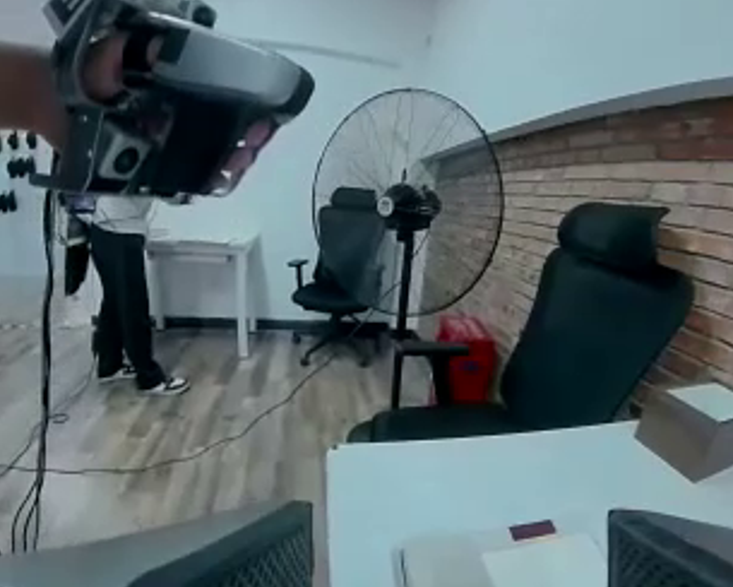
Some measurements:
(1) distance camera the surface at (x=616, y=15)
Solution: around 77.1 cm
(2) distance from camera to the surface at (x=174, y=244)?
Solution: around 247.1 cm
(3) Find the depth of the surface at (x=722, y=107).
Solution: around 57.7 cm
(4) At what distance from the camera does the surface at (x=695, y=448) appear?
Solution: around 34.1 cm
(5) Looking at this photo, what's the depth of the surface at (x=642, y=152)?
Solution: around 83.8 cm
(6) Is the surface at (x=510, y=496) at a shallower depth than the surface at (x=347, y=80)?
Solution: yep
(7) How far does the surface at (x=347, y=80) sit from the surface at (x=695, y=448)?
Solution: around 301.7 cm
